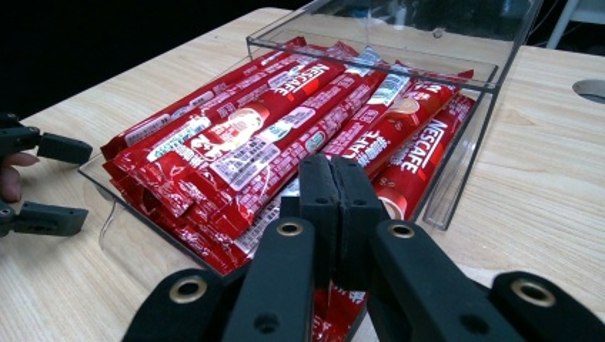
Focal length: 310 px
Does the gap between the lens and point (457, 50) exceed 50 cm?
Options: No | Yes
No
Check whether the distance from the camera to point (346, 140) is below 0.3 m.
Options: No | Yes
Yes
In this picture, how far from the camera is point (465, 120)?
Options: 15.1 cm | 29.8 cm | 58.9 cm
15.1 cm
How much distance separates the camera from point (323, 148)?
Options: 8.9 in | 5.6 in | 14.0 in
5.6 in
